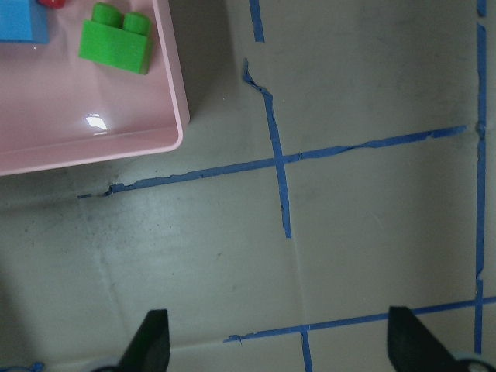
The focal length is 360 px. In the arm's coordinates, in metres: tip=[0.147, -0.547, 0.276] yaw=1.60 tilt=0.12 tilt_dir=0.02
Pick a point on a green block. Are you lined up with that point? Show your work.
Green block: at (114, 43)
Where the gripper would land: (261, 184)
Error right in the picture ≈ -0.142 m
Error up in the picture ≈ 0.156 m
Picture right, in the arm's axes = (cos(yaw), sin(yaw)) = (cos(1.60), sin(1.60)) = (-0.029, 1.000)
Picture up, in the arm's axes = (-sin(yaw), cos(yaw)) = (-1.000, -0.029)
Move = error right × picture right + error up × picture up = -0.142 × (-0.029, 1.000) + 0.156 × (-1.000, -0.029) = (-0.152, -0.147) m
New position = tip + move = (0.147, -0.547) + (-0.152, -0.147) = (-0.005, -0.694) m
Distance to move = √((-0.152)² + (-0.147)²) = 0.211 m
Lined up (within 0.02 m)? 0.211 ≥ 0.02, so no
